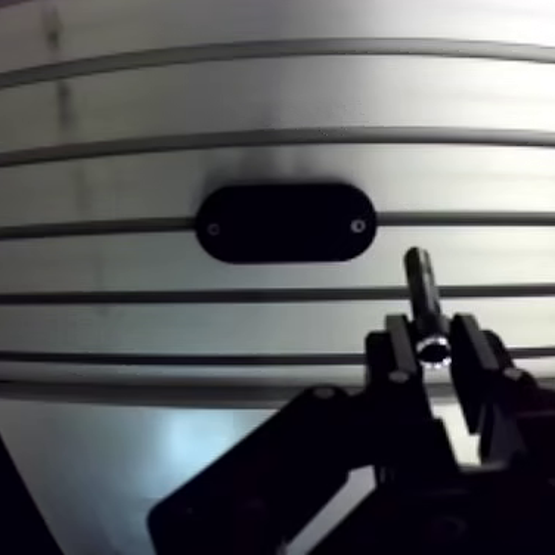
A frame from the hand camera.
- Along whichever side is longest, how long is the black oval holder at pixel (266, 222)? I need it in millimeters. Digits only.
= 101
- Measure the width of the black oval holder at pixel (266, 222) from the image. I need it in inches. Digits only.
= 1.7
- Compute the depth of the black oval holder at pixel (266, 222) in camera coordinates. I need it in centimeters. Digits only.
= 31.6
